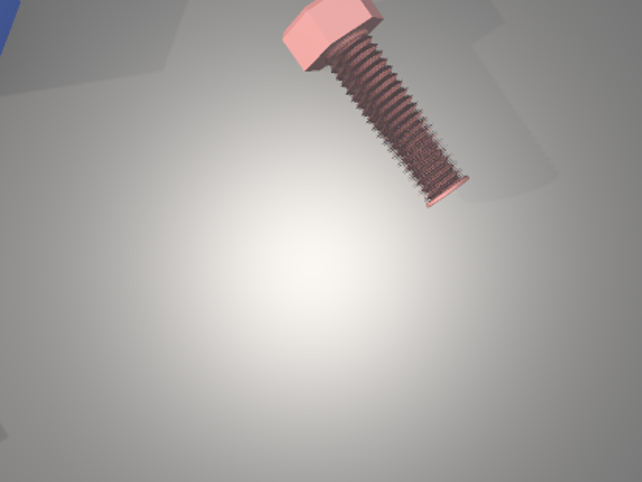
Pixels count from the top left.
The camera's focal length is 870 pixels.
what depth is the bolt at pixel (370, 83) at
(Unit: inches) 7.4
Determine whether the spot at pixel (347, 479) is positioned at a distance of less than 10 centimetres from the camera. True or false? False.
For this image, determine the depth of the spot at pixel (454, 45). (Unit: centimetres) 20.5
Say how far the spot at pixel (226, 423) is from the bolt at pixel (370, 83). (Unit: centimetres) 8.0
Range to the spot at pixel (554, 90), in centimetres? 20.7
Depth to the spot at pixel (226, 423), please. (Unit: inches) 7.5
